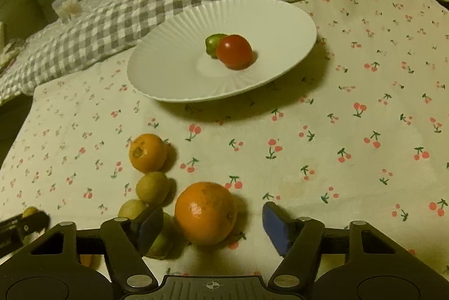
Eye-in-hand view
Question: Quick check: width of the orange located at 205,211? Tell me briefly.
Answer: roughly 3.9 cm

Question: Quick one: the orange located at 205,211 or the green fruit located at 212,41, which is farther out from the camera? Answer in a sentence.
Answer: I think the green fruit.

